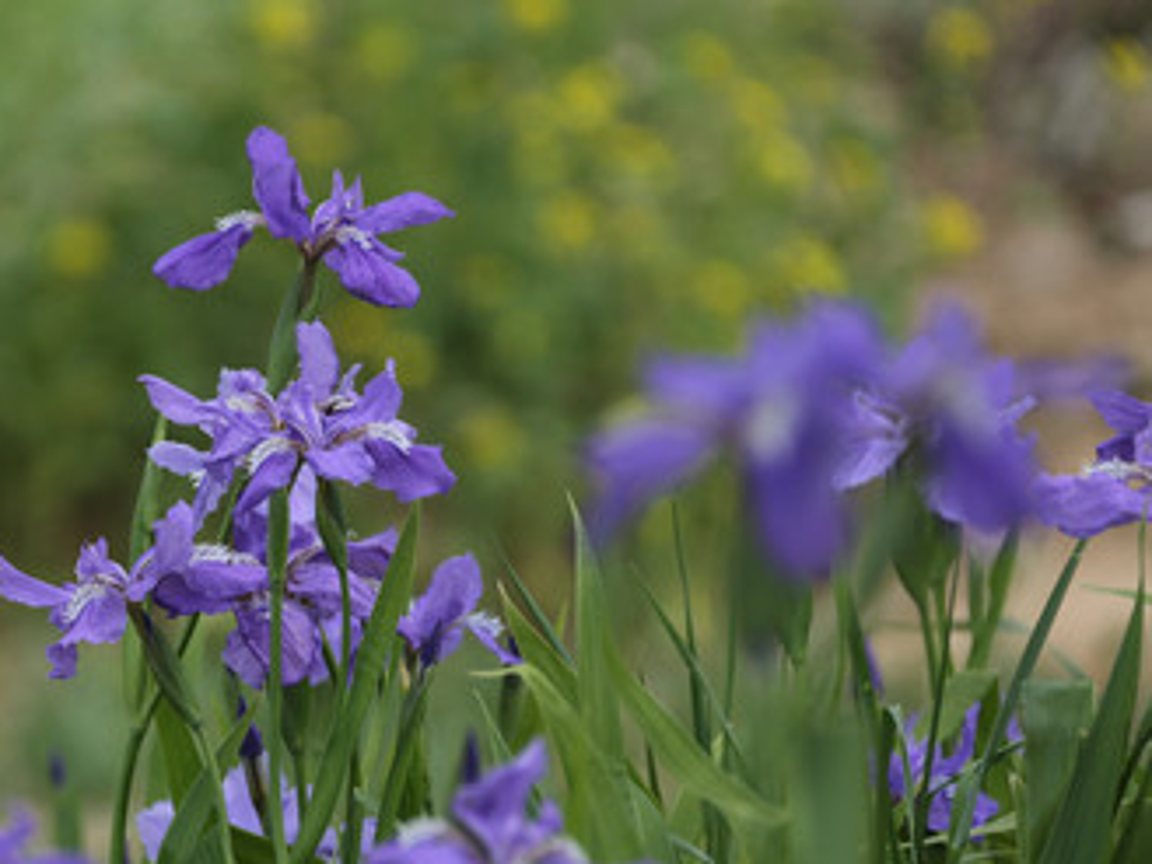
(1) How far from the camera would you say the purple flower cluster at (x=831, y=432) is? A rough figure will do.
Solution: It's roughly 31 inches from the lens.
